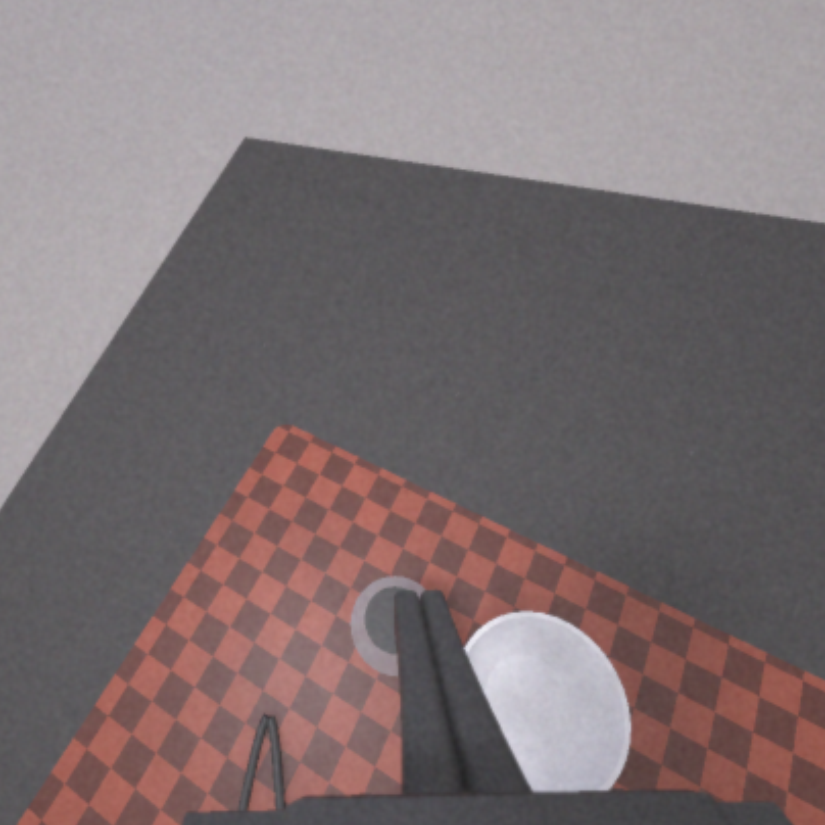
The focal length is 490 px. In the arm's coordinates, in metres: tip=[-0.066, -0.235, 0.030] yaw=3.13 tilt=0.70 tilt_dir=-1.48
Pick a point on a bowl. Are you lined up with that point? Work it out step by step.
Bowl: at (554, 701)
Spot straight below the gripper: (410, 630)
Gap right in the image ≈ 0.091 m
Gap up in the image ≈ -0.037 m
Image right, in the arm's axes = (cos(yaw), sin(yaw)) = (cos(3.13), sin(3.13)) = (-1.000, 0.012)
Image up, in the arm's axes = (-sin(yaw), cos(yaw)) = (-0.012, -1.000)
Move = gap right · image right + gap up · image up = 0.091 · (-1.000, 0.012) + (-0.037) · (-0.012, -1.000) = (-0.091, 0.038) m
Goal = tip + move = (-0.066, -0.235) + (-0.091, 0.038) = (-0.157, -0.197) m
Length of the move = √((-0.091)² + 0.038²) = 0.099 m
Lined up (within 0.02 m)? 0.099 ≥ 0.02, so no
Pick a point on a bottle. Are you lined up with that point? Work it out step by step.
Bottle: at (378, 621)
Spot straight below the gripper: (410, 630)
Gap right in the image ≈ -0.015 m
Gap up in the image ≈ 0.004 m
Image right, in the arm's axes = (cos(yaw), sin(yaw)) = (cos(3.13), sin(3.13)) = (-1.000, 0.012)
Image up, in the arm's axes = (-sin(yaw), cos(yaw)) = (-0.012, -1.000)
Move = gap right · image right + gap up · image up = -0.015 · (-1.000, 0.012) + 0.004 · (-0.012, -1.000) = (0.015, -0.004) m
Goal = tip + move = (-0.066, -0.235) + (0.015, -0.004) = (-0.051, -0.239) m
Length of the move = √(0.015² + (-0.004)²) = 0.016 m
Lined up (within 0.02 m)? 0.016 < 0.02, so yes
